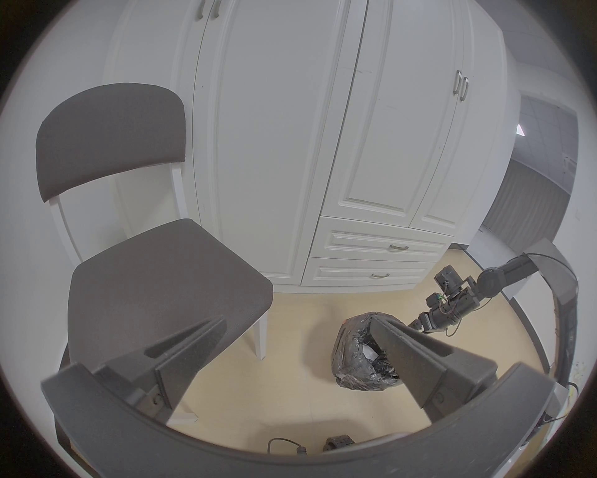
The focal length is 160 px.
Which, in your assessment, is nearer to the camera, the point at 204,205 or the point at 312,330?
the point at 204,205

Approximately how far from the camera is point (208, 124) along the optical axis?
330 millimetres

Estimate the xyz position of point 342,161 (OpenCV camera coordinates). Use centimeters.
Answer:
(12.7, -22.7, 42.8)

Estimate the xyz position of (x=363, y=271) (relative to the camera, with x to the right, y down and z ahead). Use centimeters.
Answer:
(31.1, 15.2, 72.8)

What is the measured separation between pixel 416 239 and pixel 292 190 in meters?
0.600

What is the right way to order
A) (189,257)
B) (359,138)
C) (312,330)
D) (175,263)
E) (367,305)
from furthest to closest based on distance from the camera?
(367,305) > (312,330) > (359,138) > (189,257) > (175,263)

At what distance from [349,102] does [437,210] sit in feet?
1.871

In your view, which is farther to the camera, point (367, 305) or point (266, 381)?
point (367, 305)

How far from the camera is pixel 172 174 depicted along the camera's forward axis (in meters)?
0.348

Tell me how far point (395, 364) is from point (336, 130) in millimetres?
478

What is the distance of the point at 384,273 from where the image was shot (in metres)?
0.755

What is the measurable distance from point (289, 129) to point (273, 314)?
2.278 feet

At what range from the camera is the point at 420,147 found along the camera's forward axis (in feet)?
1.326

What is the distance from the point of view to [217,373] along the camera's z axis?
429 mm

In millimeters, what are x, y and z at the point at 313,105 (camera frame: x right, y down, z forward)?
(39, -338, 334)

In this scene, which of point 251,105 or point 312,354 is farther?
point 312,354

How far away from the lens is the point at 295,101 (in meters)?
0.325

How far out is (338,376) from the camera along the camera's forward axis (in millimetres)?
372

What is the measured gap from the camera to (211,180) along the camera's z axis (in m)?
0.421

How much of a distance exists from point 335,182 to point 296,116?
0.218 m

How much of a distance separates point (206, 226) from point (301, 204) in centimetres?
33.1

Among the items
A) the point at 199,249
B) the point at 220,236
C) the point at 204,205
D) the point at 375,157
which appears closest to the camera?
the point at 199,249

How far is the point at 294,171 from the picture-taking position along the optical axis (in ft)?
1.430
